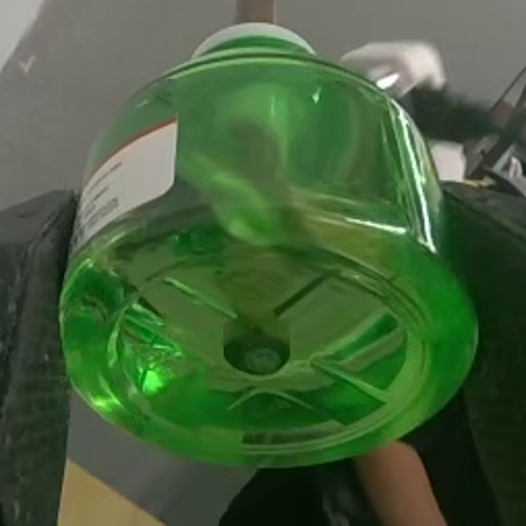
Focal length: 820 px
**need width of the green bottle seen at <266, 309>
Give it in cm. Number only.**
4.9

**Distance of the green bottle seen at <266, 309> from the lens in cm? Number only.**
8.4

